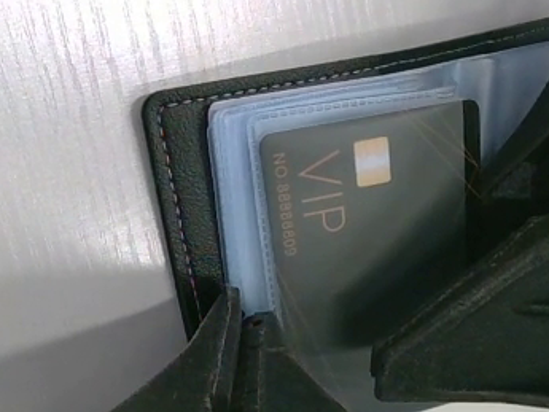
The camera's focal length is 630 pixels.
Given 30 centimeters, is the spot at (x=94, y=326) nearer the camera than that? Yes.
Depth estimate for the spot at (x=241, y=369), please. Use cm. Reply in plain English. It's 10.4 centimeters away.
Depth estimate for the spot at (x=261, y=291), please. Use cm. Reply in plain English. 14.8 centimeters, roughly.
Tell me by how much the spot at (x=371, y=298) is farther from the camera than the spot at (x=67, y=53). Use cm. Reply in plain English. Around 3.5 centimeters deeper.
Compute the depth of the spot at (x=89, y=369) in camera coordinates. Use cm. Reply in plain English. It's roughly 13.4 centimeters from the lens.
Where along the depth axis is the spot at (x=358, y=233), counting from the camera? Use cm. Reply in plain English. Its depth is about 15.4 centimeters.
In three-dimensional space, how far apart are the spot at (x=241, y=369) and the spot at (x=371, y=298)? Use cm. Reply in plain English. ~6.5 centimeters
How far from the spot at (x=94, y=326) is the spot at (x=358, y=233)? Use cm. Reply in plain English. That's roughly 6.6 centimeters.
